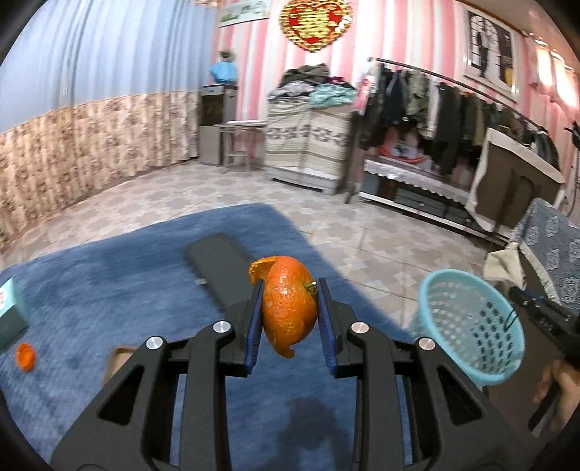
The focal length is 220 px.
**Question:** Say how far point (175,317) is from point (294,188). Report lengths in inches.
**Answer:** Roughly 76.4 in in a straight line.

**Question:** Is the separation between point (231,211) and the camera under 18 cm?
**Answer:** no

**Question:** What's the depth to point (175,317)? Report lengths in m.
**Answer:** It's roughly 0.224 m from the lens.

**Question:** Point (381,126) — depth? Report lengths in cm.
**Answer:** Estimated at 162.4 cm.

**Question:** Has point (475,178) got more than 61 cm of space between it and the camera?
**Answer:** yes

